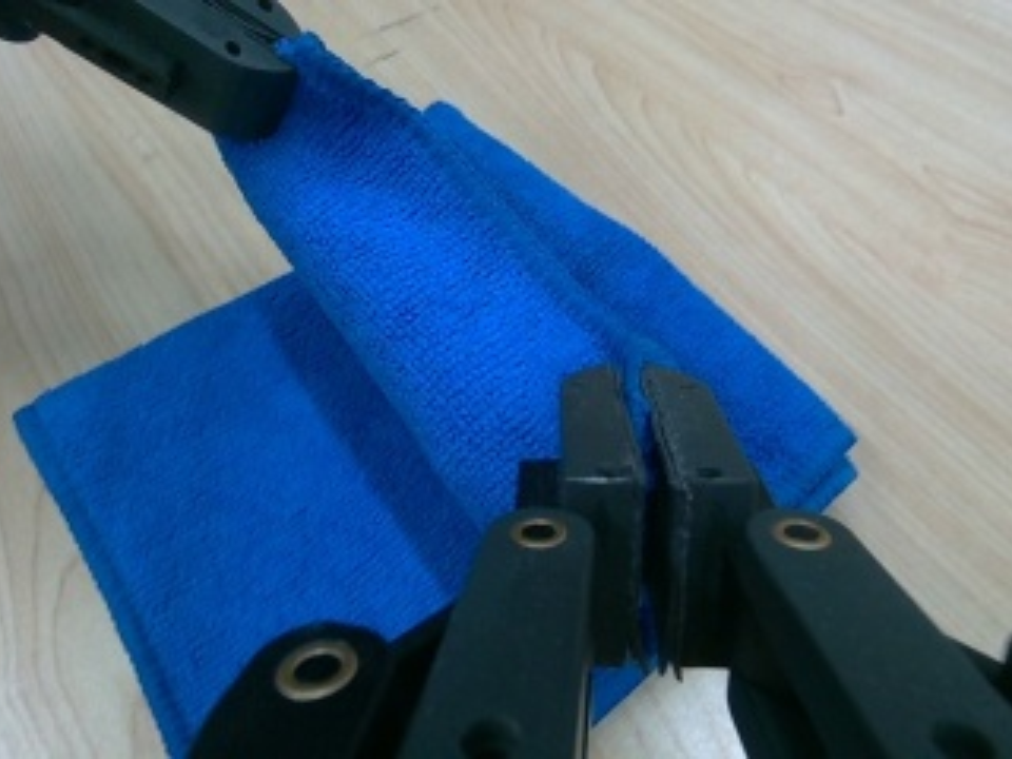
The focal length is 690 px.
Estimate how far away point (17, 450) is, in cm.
19.0
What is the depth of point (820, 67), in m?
0.28
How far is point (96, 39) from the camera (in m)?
0.12
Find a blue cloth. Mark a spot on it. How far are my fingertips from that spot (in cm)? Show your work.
Where the fingertips would meet: pixel (622, 419), depth ≈ 11.2 cm
Blue cloth: pixel (276, 460), depth ≈ 18.1 cm
Forward = object depth − fingertip depth = 18.1 − 11.2 = 6.9 cm
Right of the fingertips ≈ -8.6 cm
Down from the fingertips ≈ 1.5 cm
Total distance = √(forward² + right² + down²) = √(6.9² + (-8.6)² + 1.5²) = 11.1 cm
